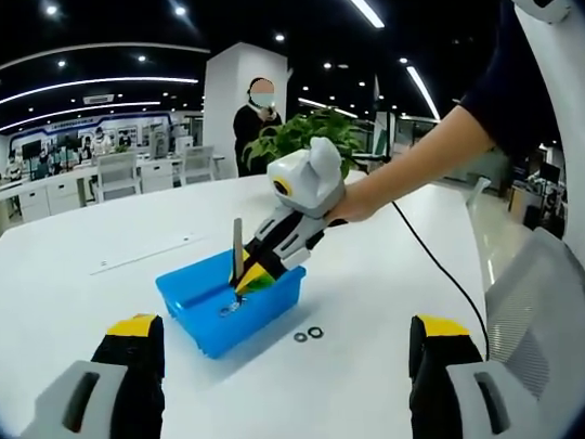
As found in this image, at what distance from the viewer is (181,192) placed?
2.940ft

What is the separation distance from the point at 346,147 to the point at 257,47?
3399 mm

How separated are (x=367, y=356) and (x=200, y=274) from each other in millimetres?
243

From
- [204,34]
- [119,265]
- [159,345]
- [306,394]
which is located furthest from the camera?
[204,34]

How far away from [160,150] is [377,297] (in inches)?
136.45

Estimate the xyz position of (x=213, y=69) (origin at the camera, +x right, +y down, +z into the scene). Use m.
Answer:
(-1.317, -2.542, 3.121)

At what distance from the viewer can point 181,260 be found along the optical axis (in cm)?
39.1

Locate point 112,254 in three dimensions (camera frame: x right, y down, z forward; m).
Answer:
(-0.381, 0.076, 0.371)

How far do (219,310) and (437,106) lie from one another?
5.93 metres

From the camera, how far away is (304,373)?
19.7cm

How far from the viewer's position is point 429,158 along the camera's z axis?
24.2 centimetres

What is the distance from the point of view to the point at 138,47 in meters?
2.35

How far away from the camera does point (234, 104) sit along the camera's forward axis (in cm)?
296.9

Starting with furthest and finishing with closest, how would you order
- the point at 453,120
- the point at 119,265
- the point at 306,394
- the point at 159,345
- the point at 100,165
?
the point at 100,165
the point at 119,265
the point at 453,120
the point at 306,394
the point at 159,345

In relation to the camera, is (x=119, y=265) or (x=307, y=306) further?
(x=119, y=265)

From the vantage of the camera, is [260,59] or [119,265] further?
[260,59]

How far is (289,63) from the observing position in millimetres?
3566

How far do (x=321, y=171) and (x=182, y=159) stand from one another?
280.2 cm

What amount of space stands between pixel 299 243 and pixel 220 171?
10.666 feet

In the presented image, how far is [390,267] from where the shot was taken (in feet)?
1.34

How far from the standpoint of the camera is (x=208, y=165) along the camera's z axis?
2.83 metres

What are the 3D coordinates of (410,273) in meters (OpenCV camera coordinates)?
(0.222, 0.102, 0.383)

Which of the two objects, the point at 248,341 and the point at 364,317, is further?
the point at 364,317
